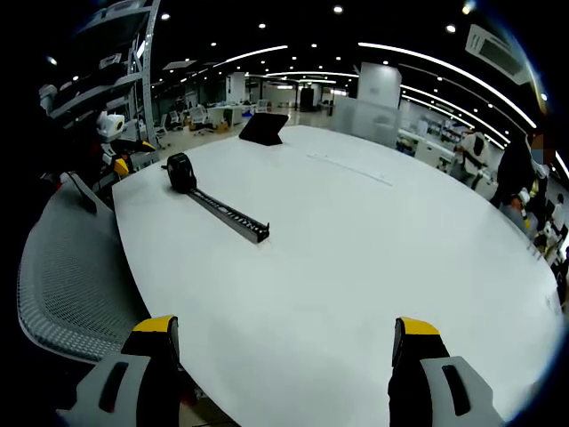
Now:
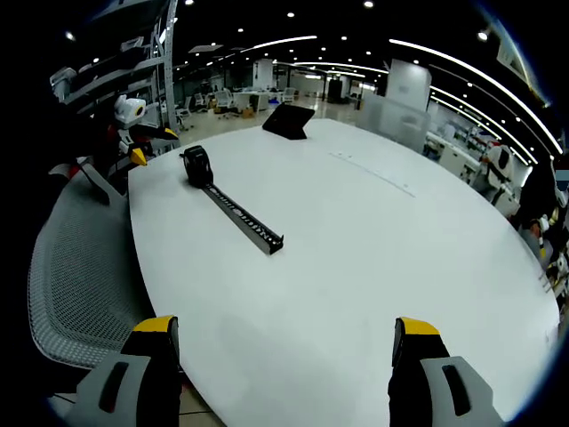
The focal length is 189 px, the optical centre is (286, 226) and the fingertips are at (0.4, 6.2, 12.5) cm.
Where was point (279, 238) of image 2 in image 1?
[265, 227]
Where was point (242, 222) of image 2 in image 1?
[228, 218]
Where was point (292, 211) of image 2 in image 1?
[274, 205]
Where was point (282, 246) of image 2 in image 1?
[269, 234]
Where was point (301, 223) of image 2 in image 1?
[285, 218]
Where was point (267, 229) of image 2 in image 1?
[252, 220]
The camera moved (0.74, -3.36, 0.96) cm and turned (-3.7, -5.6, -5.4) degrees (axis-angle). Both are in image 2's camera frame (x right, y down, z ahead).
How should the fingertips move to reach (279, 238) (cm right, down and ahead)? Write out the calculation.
Match in image 1: (265, 227)
Lens distortion: small
Corrected for the turn = (265, 227) rotated by (3.7, 5.6, 5.4) degrees = (284, 214)
Disparity in y = 214 - 238 = -24 px
Pixels from centre = 214 - 226 = -12 px
Depth = (focal length × move down - pixels from centre × move ahead) / disparity = (189 × (-3.36) - (-12) × 0.96) / (-24) = (-635.04 - (-11.52)) / (-24) = -623.52 / (-24) = 26.0 cm
Right of the camera = (x - centre x) × depth / focal length = (279 - 286) × 26.0 / 189 = -1.0 cm
Down from the camera = (y - centre y) × depth / focal length = (238 - 226) × 26.0 / 189 = 1.7 cm
Offset = (right, down, depth) - fingertips = (-1.0, 1.7, 26.0) - (0.4, 6.2, 12.5) = (-1.4, -4.5, 13.5) cm
Between the fingers? no
